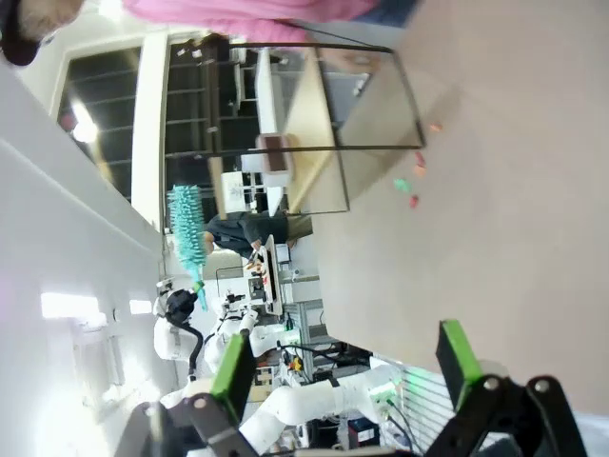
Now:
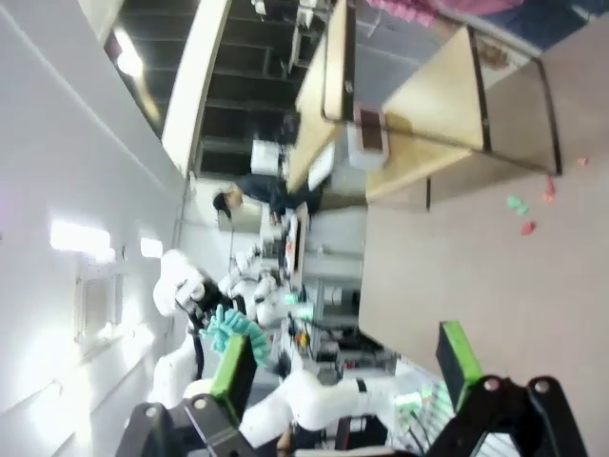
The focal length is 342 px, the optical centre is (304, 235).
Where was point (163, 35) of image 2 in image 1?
[112, 96]
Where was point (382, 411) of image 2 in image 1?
[360, 405]
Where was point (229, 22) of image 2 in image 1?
[172, 71]
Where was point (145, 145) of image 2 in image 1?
[115, 208]
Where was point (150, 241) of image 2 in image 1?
[138, 301]
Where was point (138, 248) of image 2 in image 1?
[127, 308]
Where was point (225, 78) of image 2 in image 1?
[178, 126]
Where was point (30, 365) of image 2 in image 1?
[45, 432]
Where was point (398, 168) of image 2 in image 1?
[300, 178]
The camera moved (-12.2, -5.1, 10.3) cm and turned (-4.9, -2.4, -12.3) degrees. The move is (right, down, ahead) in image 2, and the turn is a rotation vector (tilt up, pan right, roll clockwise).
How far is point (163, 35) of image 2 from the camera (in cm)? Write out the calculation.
Same point in image 1: (112, 96)
Lens distortion: too large to triangulate
Depth ≈ 452.2 cm
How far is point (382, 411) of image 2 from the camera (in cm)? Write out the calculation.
Same point in image 1: (360, 405)
Lens distortion: too large to triangulate
Depth ≈ 90.0 cm
